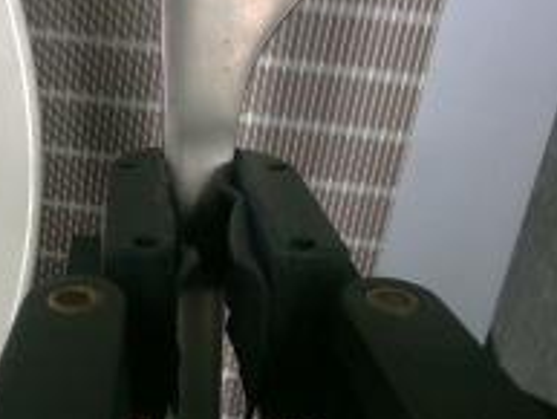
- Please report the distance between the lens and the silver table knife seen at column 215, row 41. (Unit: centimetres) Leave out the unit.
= 9
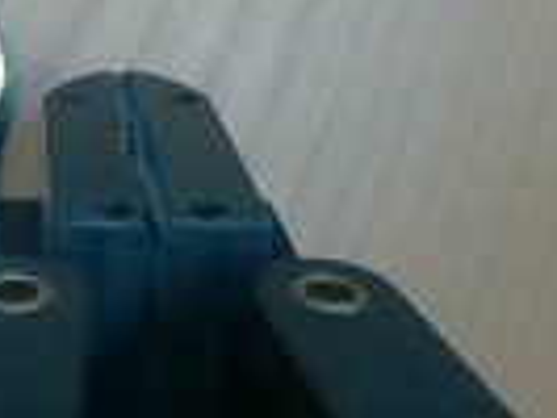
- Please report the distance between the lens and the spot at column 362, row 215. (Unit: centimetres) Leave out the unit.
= 13
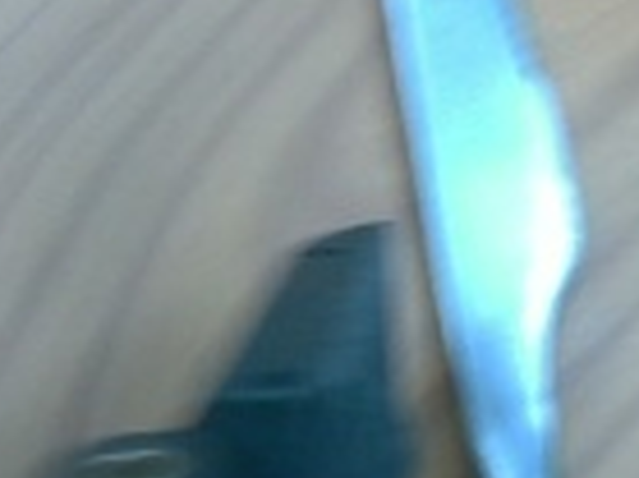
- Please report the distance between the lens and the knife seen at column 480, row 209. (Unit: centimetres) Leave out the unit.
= 14
